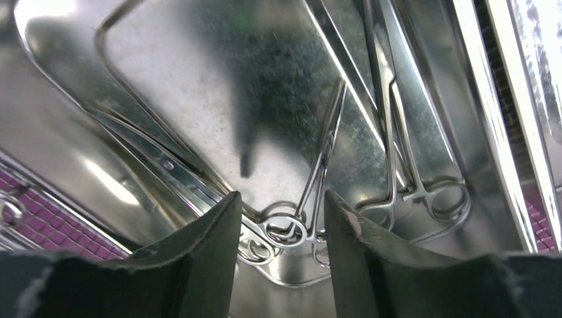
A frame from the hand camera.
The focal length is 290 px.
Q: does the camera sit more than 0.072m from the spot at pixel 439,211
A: yes
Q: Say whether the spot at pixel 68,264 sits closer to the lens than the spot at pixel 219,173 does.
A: yes
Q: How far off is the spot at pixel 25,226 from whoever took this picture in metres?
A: 0.107
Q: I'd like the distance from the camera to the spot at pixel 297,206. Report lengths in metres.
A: 0.173
